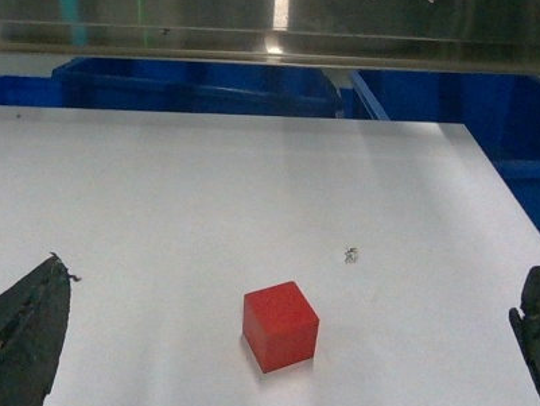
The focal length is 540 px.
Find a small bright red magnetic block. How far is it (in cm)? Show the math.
Position in the image: (282, 325)
Endpoints: (268, 287), (293, 365)
Size in the image = √((293 − 268)² + (365 − 287)²) = 82 px
Physical size ≈ 4.8 cm
Distance from the camera = focal length × physical size ÷ size in the image = 540 × 4.8 ÷ 82 = 31.6 cm
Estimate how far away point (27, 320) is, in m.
0.080
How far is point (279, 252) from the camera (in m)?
0.421
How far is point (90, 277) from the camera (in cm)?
39.2
